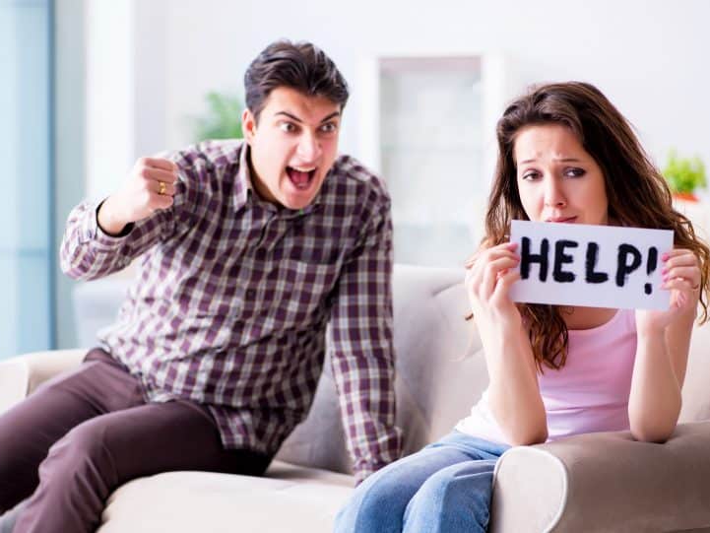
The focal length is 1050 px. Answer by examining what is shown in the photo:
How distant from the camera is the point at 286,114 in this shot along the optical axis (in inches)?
79.3

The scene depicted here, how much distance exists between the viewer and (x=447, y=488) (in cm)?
129

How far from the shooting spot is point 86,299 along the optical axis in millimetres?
2608

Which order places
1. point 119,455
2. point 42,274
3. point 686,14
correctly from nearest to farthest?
point 119,455 < point 42,274 < point 686,14

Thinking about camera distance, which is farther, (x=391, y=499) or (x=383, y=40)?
(x=383, y=40)

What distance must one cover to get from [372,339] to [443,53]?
3.52m

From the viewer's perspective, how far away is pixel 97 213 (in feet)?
6.43

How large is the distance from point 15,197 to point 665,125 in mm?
3287

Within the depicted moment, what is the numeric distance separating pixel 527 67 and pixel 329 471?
3.72m

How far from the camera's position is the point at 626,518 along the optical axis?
1267 millimetres

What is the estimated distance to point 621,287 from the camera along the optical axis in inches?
52.0

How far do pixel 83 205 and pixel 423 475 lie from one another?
3.30 feet

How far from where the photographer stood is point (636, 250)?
132 cm

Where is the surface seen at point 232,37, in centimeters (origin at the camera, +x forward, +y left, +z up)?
(574, 67, 125)

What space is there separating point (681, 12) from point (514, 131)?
4234 mm

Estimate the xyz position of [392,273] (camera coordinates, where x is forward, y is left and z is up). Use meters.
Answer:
(2.24, -0.08, -0.01)

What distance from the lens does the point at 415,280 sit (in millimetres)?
2266

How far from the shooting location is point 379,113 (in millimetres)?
5514

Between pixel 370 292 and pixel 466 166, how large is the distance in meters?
3.59

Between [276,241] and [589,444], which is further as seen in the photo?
[276,241]

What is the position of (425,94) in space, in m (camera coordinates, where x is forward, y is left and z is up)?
(5.54, -0.38, 0.91)

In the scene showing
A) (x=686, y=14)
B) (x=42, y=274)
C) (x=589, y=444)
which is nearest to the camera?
(x=589, y=444)

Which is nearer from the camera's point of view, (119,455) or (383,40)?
(119,455)
